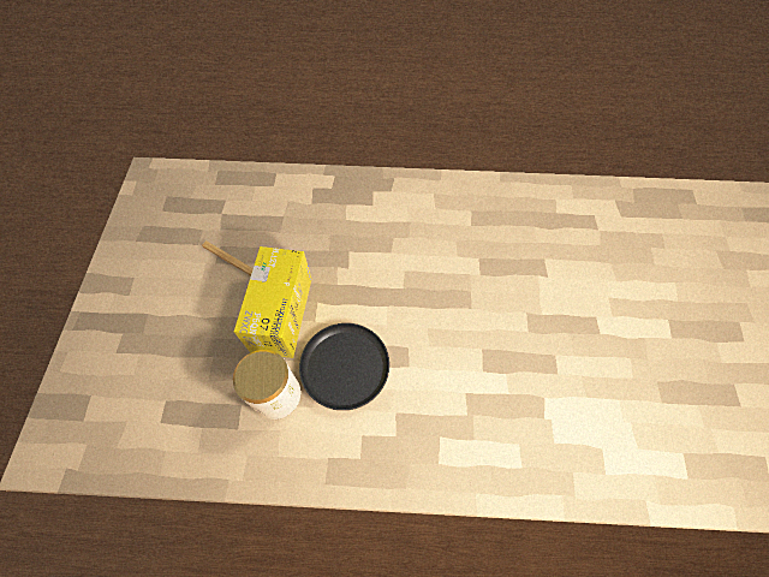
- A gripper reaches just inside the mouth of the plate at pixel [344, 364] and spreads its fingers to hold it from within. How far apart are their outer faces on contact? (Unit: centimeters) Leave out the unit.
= 13.6
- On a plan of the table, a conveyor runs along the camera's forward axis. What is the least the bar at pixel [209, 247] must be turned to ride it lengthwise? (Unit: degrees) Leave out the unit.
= 58
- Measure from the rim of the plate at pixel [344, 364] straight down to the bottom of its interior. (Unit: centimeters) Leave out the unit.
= 1.4
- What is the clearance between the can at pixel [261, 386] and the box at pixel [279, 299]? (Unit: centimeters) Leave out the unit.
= 2.5
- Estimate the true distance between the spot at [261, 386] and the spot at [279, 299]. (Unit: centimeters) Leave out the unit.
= 13.6
